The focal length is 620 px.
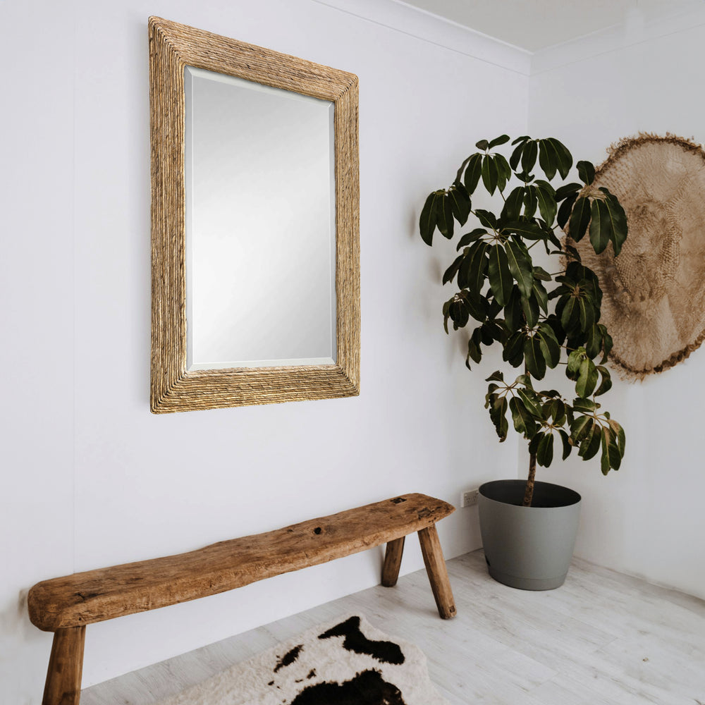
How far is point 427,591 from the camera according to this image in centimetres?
261

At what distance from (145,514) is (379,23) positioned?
2118 mm

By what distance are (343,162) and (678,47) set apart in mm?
1494

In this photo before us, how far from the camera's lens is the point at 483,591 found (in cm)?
262

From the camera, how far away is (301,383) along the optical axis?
93.0 inches

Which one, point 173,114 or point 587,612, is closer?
point 173,114

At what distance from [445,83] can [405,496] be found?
6.10ft

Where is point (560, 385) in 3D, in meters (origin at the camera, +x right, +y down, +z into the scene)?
(1.04, 0.17, 3.08)

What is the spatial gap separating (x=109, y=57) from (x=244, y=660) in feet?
6.50

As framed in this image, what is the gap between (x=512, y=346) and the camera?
2508mm

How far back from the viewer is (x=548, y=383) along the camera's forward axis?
10.3 ft

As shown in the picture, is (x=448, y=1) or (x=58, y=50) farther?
(x=448, y=1)

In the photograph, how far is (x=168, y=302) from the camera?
6.65 feet

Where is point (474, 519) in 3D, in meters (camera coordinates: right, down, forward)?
(0.61, 0.83, 3.08)

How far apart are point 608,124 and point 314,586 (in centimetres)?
243

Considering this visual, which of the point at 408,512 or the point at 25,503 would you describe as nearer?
the point at 25,503

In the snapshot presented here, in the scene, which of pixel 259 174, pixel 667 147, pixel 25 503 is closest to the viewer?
pixel 25 503

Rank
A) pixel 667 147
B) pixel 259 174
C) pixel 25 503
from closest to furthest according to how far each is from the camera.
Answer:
pixel 25 503 → pixel 259 174 → pixel 667 147

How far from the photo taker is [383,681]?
6.26 ft

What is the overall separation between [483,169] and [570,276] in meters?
0.58

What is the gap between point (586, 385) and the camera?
239 centimetres

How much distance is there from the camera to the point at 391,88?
262 centimetres

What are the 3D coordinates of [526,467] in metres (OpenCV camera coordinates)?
(0.91, 0.60, 3.23)
